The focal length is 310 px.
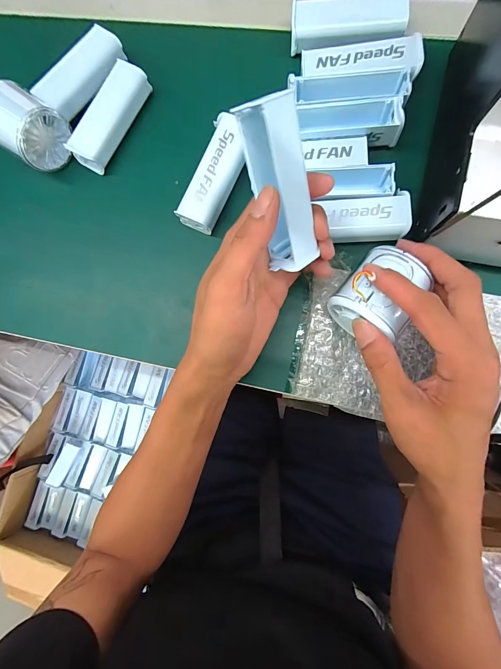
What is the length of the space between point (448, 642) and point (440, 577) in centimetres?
6.1

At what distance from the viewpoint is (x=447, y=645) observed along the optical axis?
0.25m

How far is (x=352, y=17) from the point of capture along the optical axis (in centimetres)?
27.7

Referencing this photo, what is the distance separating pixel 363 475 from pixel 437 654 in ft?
0.55

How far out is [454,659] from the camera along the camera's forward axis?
249 mm

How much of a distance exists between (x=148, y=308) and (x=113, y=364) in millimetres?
457

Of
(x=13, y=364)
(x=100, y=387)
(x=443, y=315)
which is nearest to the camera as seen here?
(x=443, y=315)

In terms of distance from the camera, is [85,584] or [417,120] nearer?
[85,584]

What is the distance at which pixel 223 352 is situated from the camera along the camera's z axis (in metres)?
0.20

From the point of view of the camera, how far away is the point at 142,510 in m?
0.28

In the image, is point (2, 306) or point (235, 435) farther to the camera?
point (235, 435)

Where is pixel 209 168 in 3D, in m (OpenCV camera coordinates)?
(-0.036, -0.147, 0.276)

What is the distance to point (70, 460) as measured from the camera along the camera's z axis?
26.73 inches

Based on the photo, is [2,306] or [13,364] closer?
[2,306]

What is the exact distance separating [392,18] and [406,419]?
34.0 cm

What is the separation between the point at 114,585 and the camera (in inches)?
10.12

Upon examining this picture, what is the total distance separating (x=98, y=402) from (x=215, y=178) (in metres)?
0.61

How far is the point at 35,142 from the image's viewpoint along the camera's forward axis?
0.946 feet

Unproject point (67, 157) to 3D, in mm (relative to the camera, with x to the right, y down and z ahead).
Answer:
(-187, -181, 317)

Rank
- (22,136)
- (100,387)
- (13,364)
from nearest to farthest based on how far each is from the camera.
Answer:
(22,136) < (13,364) < (100,387)

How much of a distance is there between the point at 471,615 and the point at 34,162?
1.796 feet

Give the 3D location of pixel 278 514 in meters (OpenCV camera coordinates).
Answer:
(0.034, 0.218, 0.376)

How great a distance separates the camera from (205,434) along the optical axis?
26.4 centimetres
